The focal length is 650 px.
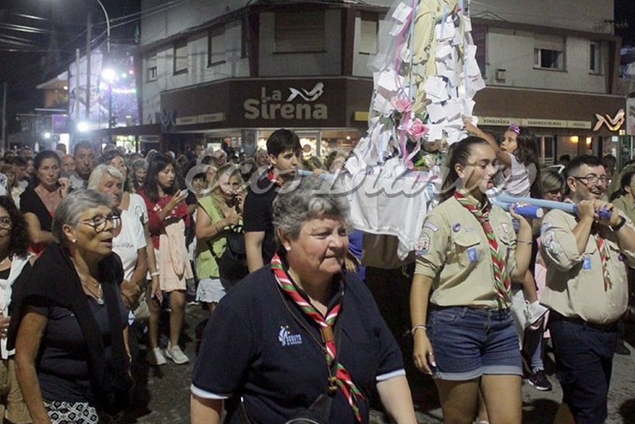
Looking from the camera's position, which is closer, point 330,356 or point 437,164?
point 330,356

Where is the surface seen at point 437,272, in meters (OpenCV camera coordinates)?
(0.68, 0.33, 3.66)

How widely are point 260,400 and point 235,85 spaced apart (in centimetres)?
2049

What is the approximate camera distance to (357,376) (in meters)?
2.42

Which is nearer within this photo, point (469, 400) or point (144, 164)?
point (469, 400)

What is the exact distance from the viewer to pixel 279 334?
2340 millimetres

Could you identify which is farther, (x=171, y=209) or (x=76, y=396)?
(x=171, y=209)

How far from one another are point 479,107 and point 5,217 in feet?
69.8

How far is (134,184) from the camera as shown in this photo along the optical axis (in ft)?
30.6

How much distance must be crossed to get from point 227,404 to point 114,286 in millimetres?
1269

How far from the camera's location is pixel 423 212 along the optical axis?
4388 millimetres

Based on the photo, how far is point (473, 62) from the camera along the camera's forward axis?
5.22 metres

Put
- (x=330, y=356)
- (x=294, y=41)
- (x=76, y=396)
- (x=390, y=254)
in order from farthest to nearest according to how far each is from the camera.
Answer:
1. (x=294, y=41)
2. (x=390, y=254)
3. (x=76, y=396)
4. (x=330, y=356)

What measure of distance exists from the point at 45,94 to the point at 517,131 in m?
55.5

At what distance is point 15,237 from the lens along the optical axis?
4.21m

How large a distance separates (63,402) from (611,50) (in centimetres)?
2754

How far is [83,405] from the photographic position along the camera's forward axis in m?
3.31

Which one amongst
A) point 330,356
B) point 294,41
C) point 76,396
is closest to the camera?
point 330,356

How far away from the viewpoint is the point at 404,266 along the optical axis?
5083 mm

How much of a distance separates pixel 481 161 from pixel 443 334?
99 centimetres

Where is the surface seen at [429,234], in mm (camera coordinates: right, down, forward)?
(627, 124, 3627)

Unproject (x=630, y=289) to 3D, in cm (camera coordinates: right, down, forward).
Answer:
(365, 90, 747)

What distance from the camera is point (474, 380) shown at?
3.53 meters
